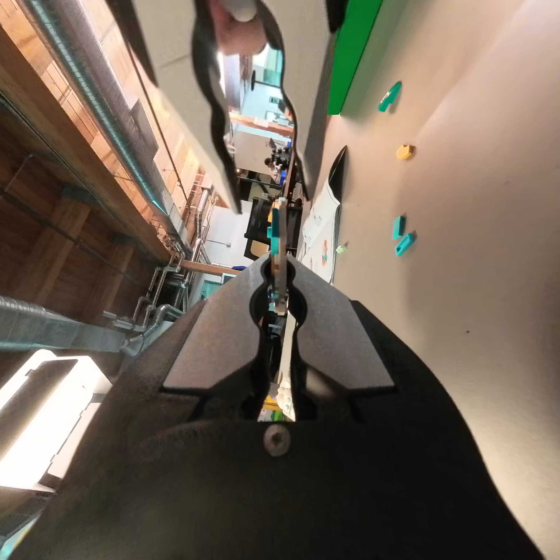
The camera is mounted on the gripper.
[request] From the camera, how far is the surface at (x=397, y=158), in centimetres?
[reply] Approximately 20.2 cm.
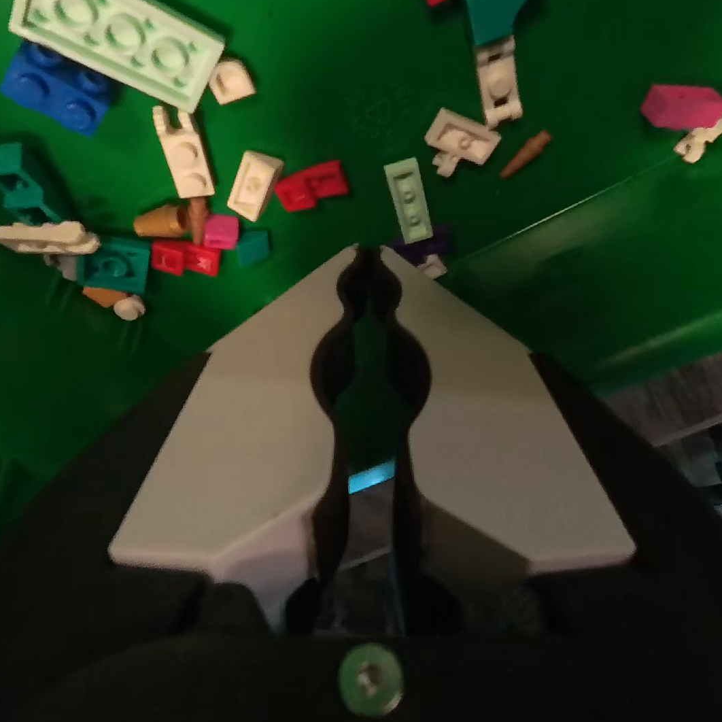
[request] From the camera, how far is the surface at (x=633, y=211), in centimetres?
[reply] Approximately 13.9 cm.
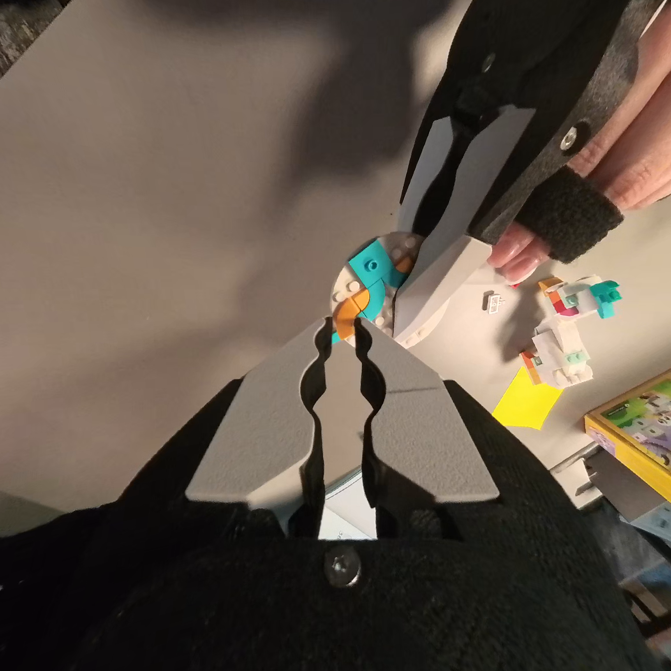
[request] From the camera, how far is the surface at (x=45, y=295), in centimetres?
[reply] Approximately 18.4 cm.
